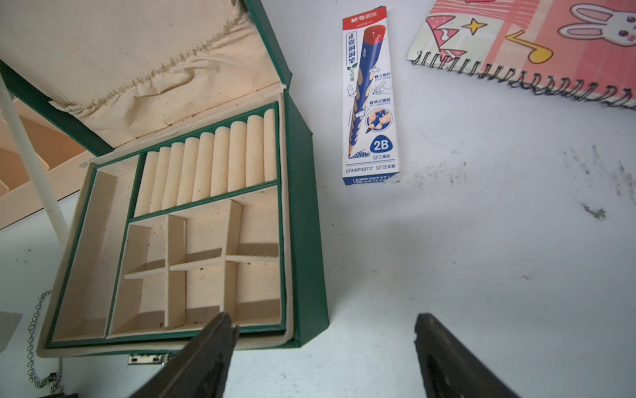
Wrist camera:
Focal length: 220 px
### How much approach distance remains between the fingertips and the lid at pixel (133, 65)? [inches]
6.1 in

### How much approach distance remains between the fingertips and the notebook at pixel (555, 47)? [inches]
5.9 in

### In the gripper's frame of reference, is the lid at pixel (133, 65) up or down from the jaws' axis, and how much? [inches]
up: 3.8 in

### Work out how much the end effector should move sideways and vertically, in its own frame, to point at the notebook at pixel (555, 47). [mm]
right: 187 mm; up: 108 mm

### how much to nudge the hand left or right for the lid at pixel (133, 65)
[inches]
left: 6.4 in

